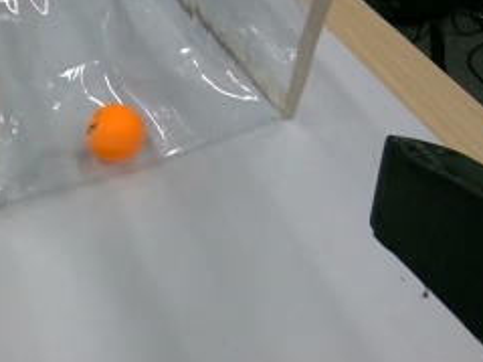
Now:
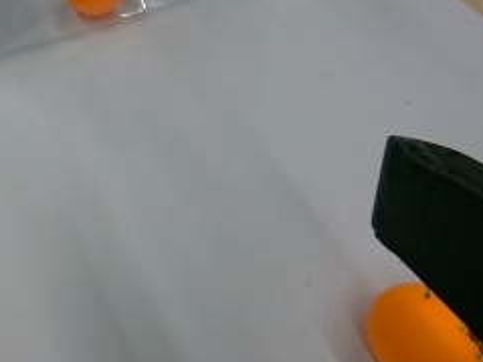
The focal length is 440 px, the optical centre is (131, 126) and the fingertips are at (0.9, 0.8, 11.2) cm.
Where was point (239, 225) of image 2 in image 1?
out of view
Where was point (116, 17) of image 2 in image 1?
[135, 164]
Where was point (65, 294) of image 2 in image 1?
out of view
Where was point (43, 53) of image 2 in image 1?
[64, 197]
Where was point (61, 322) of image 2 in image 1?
out of view
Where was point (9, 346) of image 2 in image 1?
out of view
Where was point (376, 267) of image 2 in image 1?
out of view
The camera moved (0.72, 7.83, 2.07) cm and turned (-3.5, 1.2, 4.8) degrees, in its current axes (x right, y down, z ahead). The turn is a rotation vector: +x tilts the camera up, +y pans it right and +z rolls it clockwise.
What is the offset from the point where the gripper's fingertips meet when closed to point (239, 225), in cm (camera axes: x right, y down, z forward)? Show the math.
Same point in image 1: out of view, so can't triangulate
Depth by eye: about 21.1 cm
Right of the camera = (x - centre x) * depth / focal length = (239 - 131) * 21.1 / 440 = 5.2 cm
Down from the camera = (y - centre y) * depth / focal length = (225 - 126) * 21.1 / 440 = 4.7 cm
Offset = (right, down, depth) - fingertips = (5.2, 4.7, 21.1) - (0.9, 0.8, 11.2) = (4.3, 3.9, 9.9) cm
Between the fingers? no
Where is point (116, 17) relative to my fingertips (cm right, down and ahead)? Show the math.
Same point in image 1: (135, 164)
Lens distortion: small
Without the rotation = (135, 164) rotated by (3.5, -1.2, -4.8) degrees = (128, 137)
Disparity in y = 137 - 17 = 120 px
Pixels from centre = 137 - 126 = 11 px
Depth = (focal length * move down - pixels from centre * move ahead) / disparity = (440 * 7.83 - 11 * 2.07) / 120 = (3445.2 - 22.77) / 120 = 3422.43 / 120 = 28.5 cm
Right of the camera = (x - centre x) * depth / focal length = (116 - 131) * 28.5 / 440 = -1.0 cm
Down from the camera = (y - centre y) * depth / focal length = (17 - 126) * 28.5 / 440 = -7.1 cm
Offset = (right, down, depth) - fingertips = (-1.0, -7.1, 28.5) - (0.9, 0.8, 11.2) = (-1.9, -7.9, 17.3) cm
Between the fingers? no
